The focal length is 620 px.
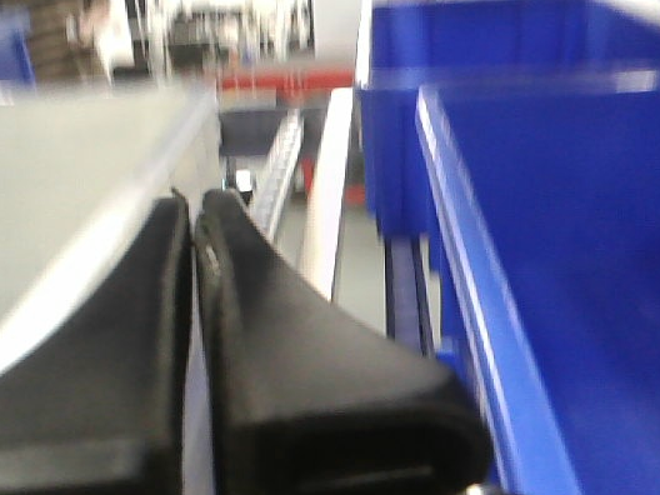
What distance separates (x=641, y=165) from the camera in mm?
529

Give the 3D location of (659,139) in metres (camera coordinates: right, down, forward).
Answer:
(0.276, -0.091, 0.517)

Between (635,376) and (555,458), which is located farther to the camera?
(635,376)

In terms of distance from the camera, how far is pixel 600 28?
87.0cm

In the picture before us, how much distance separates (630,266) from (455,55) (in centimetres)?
55.5

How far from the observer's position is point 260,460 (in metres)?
0.056

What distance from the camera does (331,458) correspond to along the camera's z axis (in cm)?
5.7

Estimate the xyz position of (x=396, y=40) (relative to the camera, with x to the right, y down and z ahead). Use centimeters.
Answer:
(11.1, -34.5, 101.8)

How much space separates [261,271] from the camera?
3.64 inches

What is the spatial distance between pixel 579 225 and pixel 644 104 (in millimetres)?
118

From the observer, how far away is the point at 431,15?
1.003 m

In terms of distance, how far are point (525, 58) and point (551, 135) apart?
0.521 metres

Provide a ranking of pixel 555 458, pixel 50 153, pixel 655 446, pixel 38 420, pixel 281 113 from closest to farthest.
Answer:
1. pixel 38 420
2. pixel 555 458
3. pixel 655 446
4. pixel 50 153
5. pixel 281 113

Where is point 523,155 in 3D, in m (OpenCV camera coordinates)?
(0.167, -0.080, 0.533)

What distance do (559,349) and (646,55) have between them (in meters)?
0.436

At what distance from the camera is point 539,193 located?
1.799ft

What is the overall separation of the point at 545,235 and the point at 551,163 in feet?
0.234

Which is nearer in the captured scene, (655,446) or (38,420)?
(38,420)

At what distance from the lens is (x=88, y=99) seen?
1.457 feet

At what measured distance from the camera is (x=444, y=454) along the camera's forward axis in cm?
5.9

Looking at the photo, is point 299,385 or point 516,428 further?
point 516,428

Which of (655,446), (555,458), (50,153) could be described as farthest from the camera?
(50,153)

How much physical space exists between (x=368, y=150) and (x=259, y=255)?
0.540m
